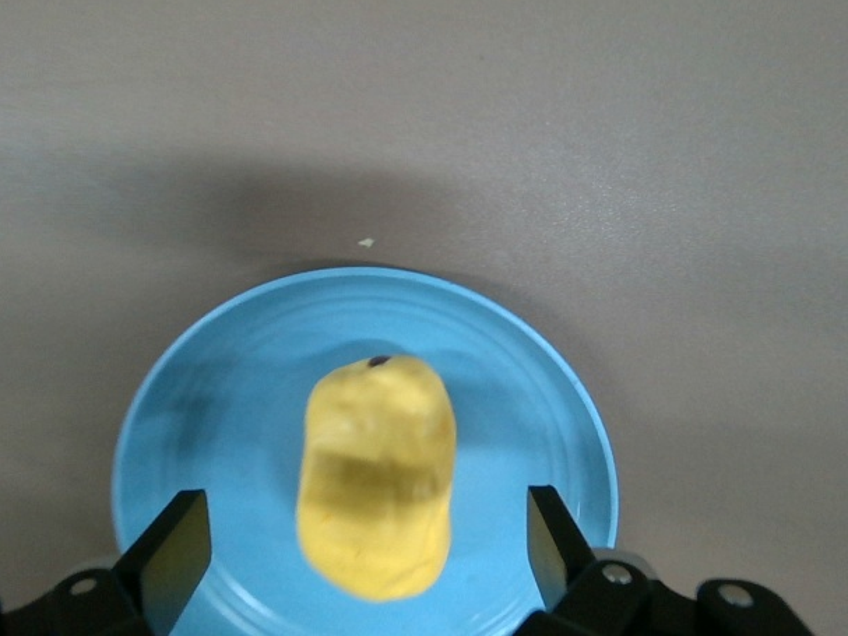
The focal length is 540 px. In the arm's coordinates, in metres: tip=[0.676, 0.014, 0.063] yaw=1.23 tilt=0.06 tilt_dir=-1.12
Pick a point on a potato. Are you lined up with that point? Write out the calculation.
Potato: pixel (377, 475)
Going straight down, the gripper lands at: (376, 460)
Error right in the image ~ 0.001 m
Error up in the image ~ -0.006 m
Image right, in the arm's axes = (cos(yaw), sin(yaw)) = (cos(1.23), sin(1.23)) = (0.334, 0.942)
Image up, in the arm's axes = (-sin(yaw), cos(yaw)) = (-0.942, 0.334)
Move = error right * image right + error up * image up = 0.001 * (0.334, 0.942) + (-0.006) * (-0.942, 0.334) = (0.006, -0.001) m
Target = tip + move = (0.676, 0.014) + (0.006, -0.001) = (0.682, 0.013) m
Length of the move = sqrt(0.006**2 + (-0.001)**2) = 0.006 m
Lined up (within 0.02 m)? 0.006 < 0.02, so yes
